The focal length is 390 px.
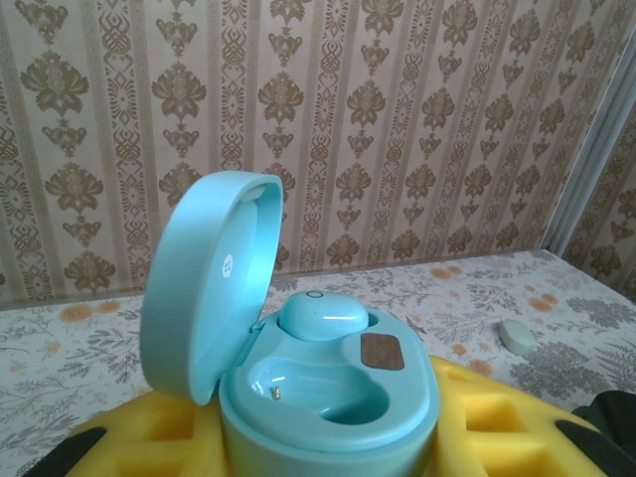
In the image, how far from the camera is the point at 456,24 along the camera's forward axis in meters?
0.613

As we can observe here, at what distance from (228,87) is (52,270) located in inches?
14.78

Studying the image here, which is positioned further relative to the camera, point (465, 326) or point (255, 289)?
point (465, 326)

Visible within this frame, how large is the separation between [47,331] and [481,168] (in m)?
0.780

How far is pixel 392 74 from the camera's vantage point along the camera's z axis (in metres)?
0.615

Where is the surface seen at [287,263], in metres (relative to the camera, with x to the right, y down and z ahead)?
(-0.062, 0.046, 0.715)

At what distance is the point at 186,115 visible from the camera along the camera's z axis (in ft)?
1.763

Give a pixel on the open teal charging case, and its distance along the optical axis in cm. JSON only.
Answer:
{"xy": [328, 398], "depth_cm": 6.8}

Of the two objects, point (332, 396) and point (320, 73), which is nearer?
point (332, 396)

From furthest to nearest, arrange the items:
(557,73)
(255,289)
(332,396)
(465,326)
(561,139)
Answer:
(561,139)
(557,73)
(465,326)
(255,289)
(332,396)

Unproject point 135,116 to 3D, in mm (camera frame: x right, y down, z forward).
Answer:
(-249, -164, 515)

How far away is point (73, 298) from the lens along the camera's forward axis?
0.581 metres

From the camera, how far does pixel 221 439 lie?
0.197ft

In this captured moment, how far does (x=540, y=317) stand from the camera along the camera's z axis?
662 mm

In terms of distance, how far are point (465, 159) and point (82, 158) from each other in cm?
64.7

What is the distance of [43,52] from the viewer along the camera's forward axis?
17.74 inches

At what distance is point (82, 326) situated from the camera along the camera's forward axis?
51.7 centimetres

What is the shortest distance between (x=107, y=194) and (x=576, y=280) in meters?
0.882
